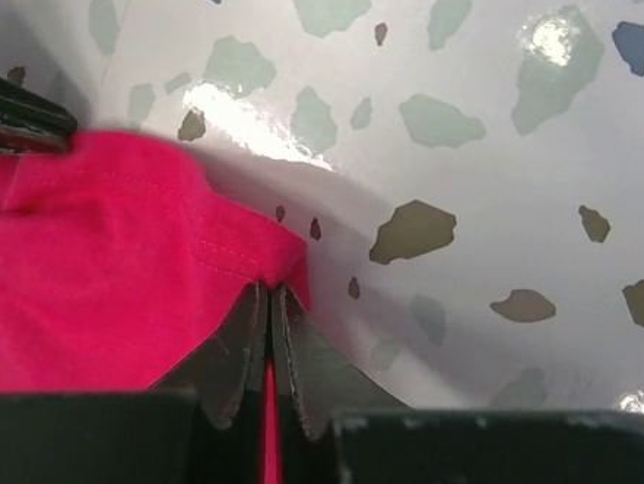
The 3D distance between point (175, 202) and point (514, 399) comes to 0.111 m.
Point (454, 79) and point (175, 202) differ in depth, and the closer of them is point (454, 79).
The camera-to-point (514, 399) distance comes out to 0.151 m.
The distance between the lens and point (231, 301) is 0.166 m.
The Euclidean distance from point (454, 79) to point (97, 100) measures 0.118 m.
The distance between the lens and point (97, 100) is 0.186 m.
